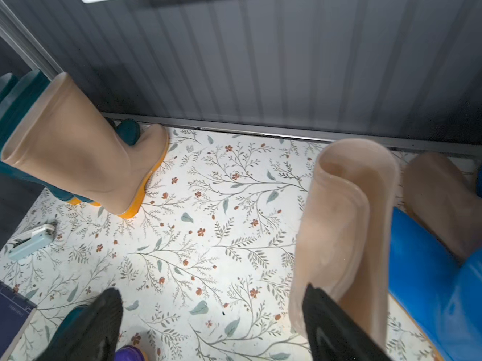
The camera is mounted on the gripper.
Distance from the jaw tips to the close beige boot at <464, 219> along the approach axis? (Unit: cm)
=> 19.1 centimetres
Lateral offset direction of the close beige boot at <464, 219> relative to the TCP: left or right?
=> right
